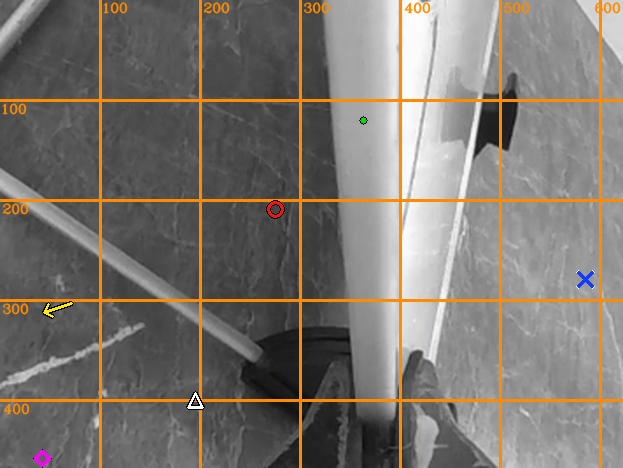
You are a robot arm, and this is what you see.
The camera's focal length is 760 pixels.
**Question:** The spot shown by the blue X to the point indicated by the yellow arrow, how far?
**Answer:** 27.3 centimeters

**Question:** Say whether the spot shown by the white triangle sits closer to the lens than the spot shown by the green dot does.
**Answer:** no

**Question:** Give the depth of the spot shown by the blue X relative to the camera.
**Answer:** 37.0 centimeters

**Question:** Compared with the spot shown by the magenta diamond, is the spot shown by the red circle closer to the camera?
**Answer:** no

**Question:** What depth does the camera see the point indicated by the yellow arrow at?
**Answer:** 18.7 centimeters

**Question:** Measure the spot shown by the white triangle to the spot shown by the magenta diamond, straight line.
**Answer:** 4.3 centimeters

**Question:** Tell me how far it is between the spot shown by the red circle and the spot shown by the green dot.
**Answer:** 18.1 centimeters

